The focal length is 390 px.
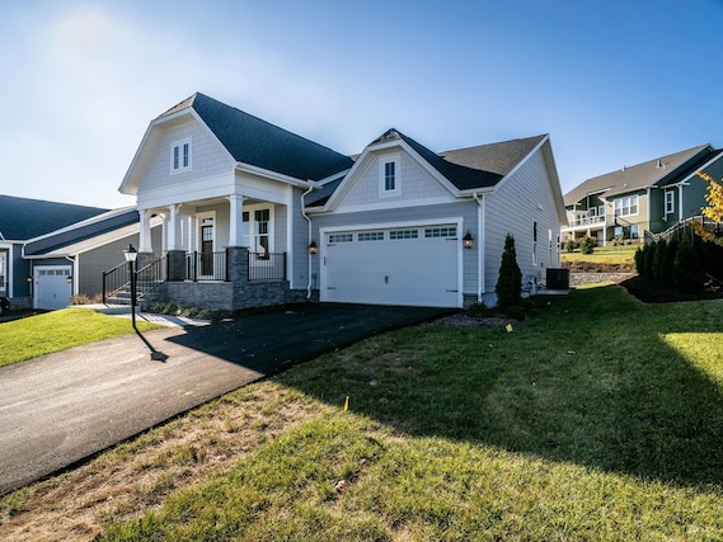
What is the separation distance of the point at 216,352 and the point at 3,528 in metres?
4.42

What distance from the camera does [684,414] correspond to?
371 centimetres

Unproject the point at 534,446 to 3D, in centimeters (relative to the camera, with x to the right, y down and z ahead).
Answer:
(149, 152, 341)

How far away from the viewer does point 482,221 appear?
37.8ft

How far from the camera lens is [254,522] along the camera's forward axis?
2.50m

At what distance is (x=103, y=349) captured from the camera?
299 inches

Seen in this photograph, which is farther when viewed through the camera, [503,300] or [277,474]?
[503,300]

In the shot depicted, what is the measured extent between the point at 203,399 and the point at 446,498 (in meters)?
3.24

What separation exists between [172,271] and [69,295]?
975 cm

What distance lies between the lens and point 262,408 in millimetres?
4431

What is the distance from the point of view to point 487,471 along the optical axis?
3.02 meters

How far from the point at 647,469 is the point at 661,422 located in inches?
35.0

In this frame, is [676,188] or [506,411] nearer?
[506,411]

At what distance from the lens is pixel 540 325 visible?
9146mm

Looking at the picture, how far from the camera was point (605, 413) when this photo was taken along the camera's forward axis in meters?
4.00

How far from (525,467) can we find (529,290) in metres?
14.0

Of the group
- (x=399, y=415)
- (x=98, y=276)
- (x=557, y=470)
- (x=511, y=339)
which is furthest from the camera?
(x=98, y=276)

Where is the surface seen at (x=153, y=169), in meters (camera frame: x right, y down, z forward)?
(-8.13, -3.96, 14.81)

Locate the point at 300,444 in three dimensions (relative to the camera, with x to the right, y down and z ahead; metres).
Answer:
(-0.56, 1.59, 3.52)

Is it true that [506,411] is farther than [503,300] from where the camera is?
No

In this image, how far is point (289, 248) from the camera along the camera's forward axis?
551 inches

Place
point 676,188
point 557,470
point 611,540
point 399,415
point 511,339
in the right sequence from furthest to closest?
point 676,188 > point 511,339 > point 399,415 > point 557,470 > point 611,540

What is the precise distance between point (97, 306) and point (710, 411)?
15.9m
